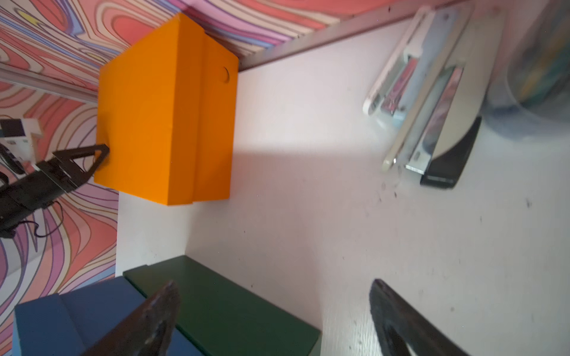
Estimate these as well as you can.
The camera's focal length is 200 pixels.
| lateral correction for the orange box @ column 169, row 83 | 16 cm left |
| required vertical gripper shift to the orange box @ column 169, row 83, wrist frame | 7 cm up |
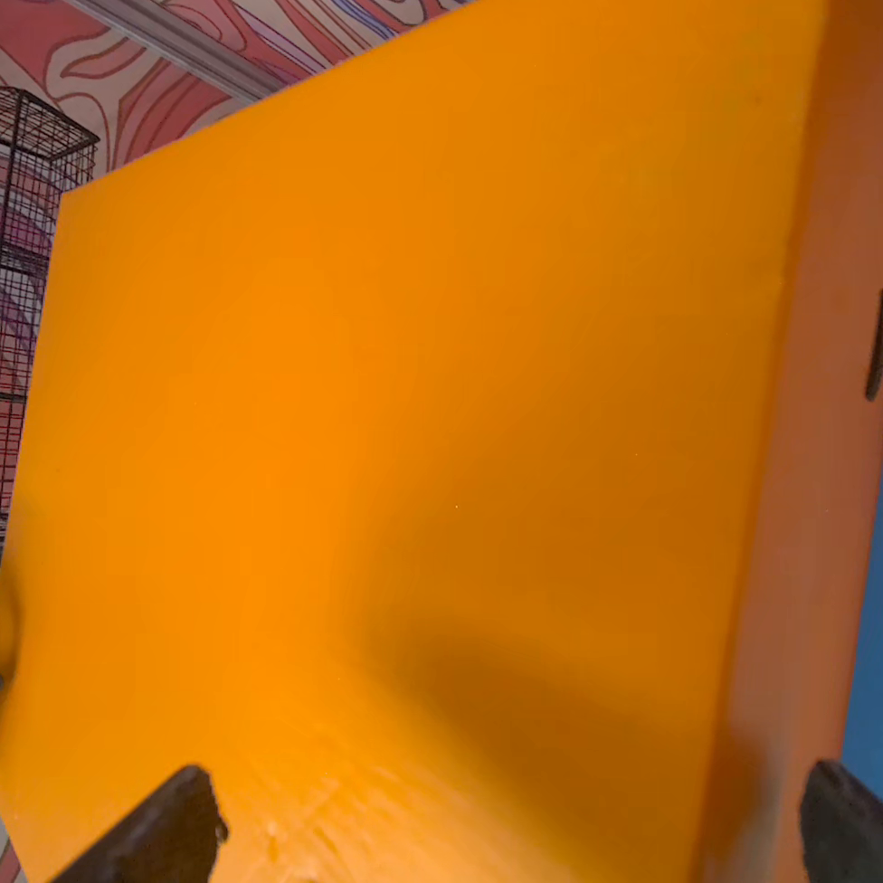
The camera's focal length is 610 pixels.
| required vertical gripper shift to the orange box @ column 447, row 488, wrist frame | 3 cm up |
